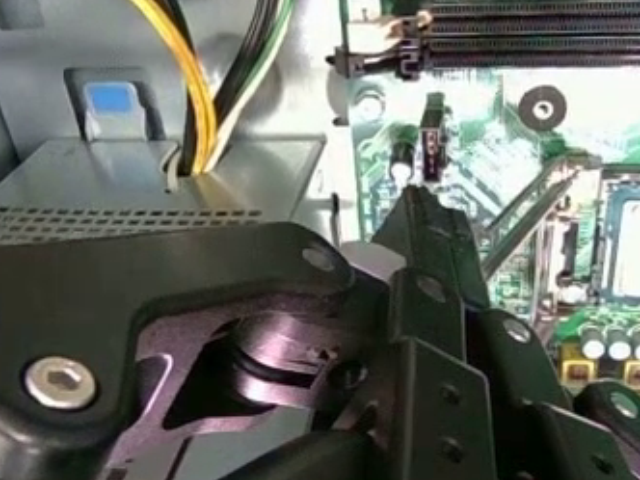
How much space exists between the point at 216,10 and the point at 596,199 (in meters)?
0.112

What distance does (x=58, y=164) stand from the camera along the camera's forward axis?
0.731 ft

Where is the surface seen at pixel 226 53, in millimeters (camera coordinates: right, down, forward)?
(-25, -50, 212)

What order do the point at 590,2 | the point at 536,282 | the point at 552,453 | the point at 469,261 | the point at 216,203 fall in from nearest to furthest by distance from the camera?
the point at 552,453 → the point at 469,261 → the point at 590,2 → the point at 216,203 → the point at 536,282

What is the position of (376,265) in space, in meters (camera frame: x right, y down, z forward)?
(0.010, 0.005, 0.134)

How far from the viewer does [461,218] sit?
160 mm

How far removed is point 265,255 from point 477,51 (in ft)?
0.322

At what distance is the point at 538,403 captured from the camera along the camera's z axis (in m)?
0.102

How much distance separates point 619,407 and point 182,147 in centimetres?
13.1

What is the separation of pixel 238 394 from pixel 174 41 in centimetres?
8.3

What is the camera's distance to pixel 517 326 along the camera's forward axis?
5.04 inches

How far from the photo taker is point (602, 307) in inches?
8.53

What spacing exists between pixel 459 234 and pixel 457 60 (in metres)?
0.051

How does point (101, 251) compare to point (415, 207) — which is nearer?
point (101, 251)

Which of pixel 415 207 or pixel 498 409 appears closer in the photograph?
pixel 498 409

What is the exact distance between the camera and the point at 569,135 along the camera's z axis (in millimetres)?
193

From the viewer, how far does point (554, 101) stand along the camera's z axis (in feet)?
0.620

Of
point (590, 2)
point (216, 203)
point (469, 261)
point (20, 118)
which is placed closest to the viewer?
point (469, 261)

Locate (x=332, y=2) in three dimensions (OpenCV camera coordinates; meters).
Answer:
(0.004, -0.060, 0.197)

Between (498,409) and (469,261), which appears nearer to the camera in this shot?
(498,409)

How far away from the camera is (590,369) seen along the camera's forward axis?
222 millimetres

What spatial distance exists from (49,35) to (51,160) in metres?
0.035

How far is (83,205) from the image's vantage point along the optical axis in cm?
20.1
